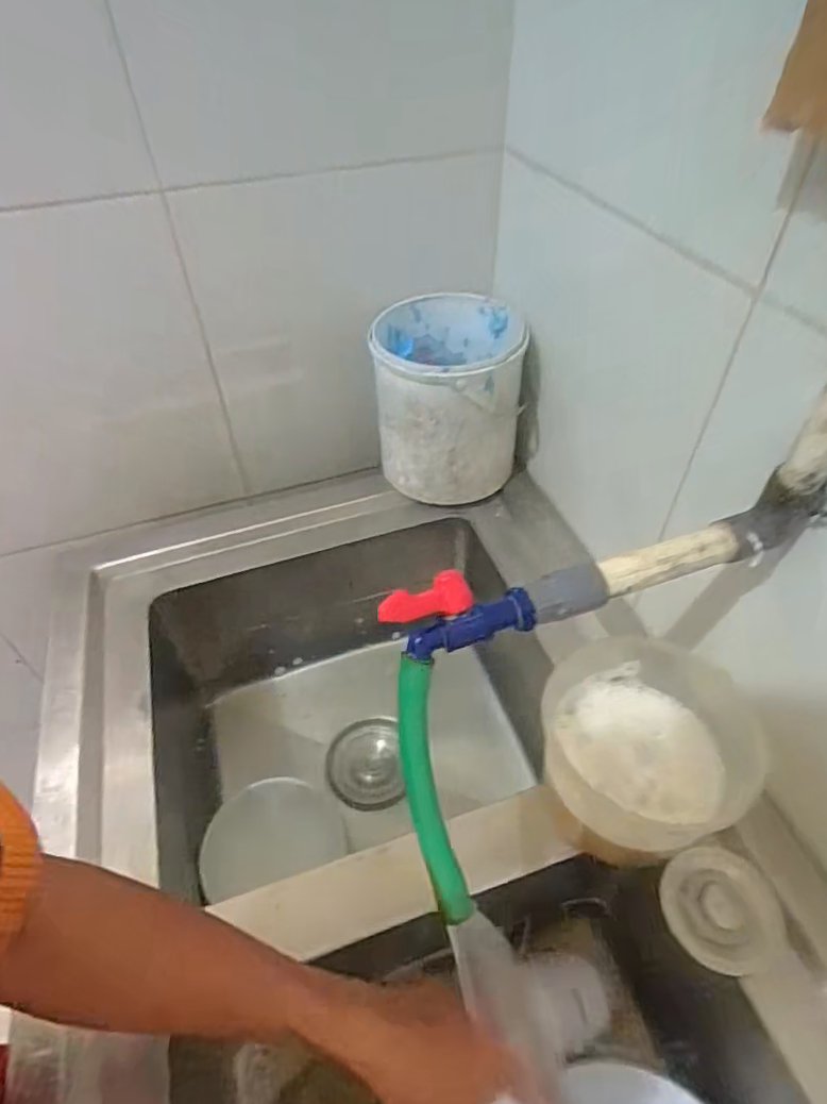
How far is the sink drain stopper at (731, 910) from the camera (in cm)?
45.8
